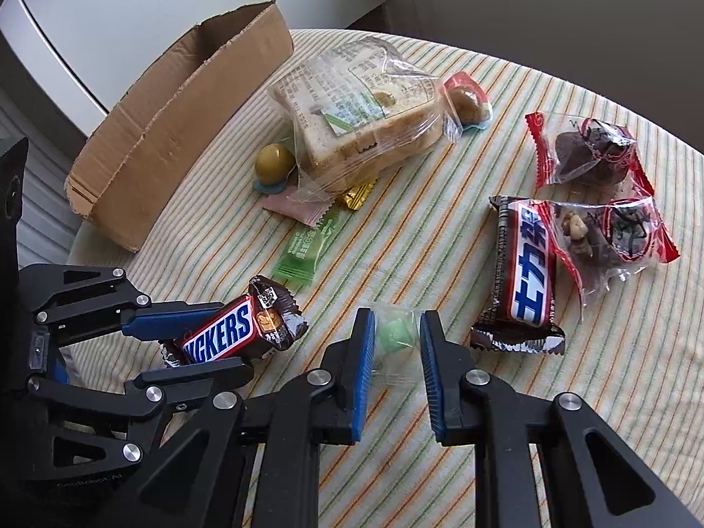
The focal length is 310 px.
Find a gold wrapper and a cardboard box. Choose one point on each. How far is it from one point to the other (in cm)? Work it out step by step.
Gold wrapper: at (359, 193), depth ≈ 16.8 cm
Cardboard box: at (178, 126), depth ≈ 17.5 cm
Difference across the image ≈ 15.6 cm
Depth difference = 17.5 − 16.8 = 0.7 cm
Distance = √(difference across the image² + depth difference²) = √(15.6² + 0.7²) = 15.6 cm
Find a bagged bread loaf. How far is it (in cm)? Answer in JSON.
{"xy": [362, 116], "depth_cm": 13.9}
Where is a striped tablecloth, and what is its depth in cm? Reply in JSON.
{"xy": [641, 375], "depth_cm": 10.2}
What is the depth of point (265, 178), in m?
0.175
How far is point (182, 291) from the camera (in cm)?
16.1
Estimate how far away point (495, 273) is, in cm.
12.3
